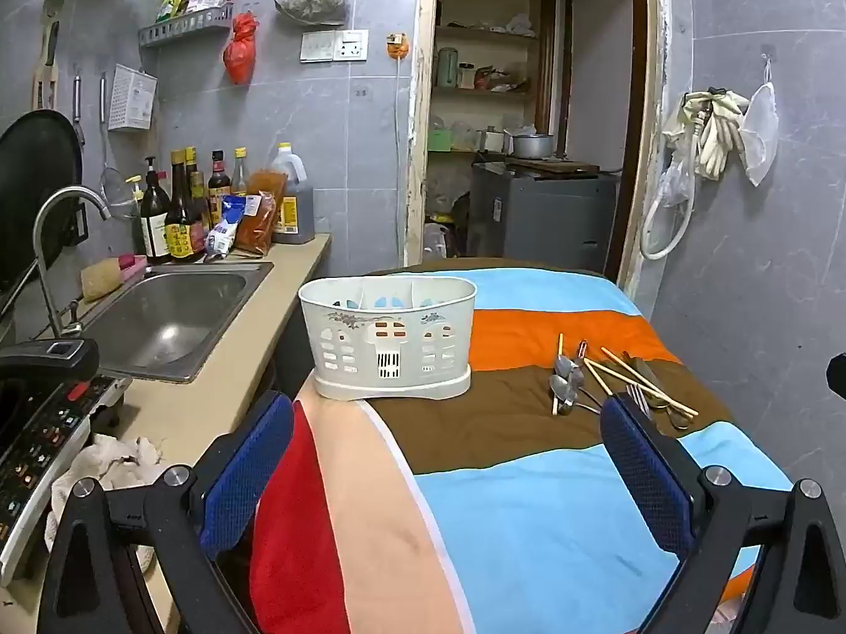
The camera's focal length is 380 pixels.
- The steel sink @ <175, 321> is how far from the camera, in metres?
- Approx. 0.721 metres
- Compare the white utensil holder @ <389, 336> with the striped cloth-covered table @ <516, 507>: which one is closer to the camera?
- The striped cloth-covered table
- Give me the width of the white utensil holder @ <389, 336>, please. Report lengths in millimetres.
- Approx. 175 millimetres
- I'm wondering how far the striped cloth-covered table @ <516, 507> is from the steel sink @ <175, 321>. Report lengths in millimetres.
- Approx. 823 millimetres
